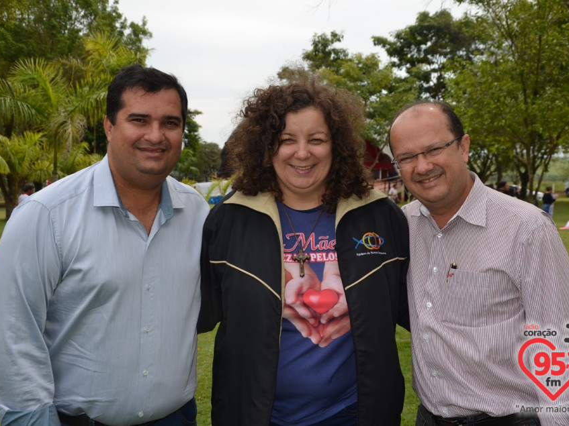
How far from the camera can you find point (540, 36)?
11.8 metres

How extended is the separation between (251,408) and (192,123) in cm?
4697

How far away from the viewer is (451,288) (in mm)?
2613

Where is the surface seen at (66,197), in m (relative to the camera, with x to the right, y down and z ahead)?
(-1.03, -0.07, 2.56)

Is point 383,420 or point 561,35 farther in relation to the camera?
point 561,35

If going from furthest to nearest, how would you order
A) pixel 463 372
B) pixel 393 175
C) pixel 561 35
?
pixel 393 175
pixel 561 35
pixel 463 372

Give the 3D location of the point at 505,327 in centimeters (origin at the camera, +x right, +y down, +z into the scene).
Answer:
(103, 53, 248)

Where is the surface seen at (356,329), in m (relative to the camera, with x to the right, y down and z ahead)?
(0.36, 0.58, 2.68)

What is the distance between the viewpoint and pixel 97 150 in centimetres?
3450

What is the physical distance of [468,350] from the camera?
2.50 meters

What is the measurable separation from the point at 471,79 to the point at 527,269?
13.2 m

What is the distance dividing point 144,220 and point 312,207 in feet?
3.02

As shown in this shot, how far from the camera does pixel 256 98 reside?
10.5ft

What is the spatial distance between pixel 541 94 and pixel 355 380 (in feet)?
40.2

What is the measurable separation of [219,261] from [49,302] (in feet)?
2.73

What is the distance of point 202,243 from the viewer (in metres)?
2.96

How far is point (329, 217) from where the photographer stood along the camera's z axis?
2994mm

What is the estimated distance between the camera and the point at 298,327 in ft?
9.07

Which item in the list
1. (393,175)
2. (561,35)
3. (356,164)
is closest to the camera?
(356,164)

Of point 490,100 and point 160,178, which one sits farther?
point 490,100

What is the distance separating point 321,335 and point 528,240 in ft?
3.60

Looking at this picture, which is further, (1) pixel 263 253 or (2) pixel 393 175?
(2) pixel 393 175

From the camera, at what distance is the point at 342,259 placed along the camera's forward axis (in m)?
2.80
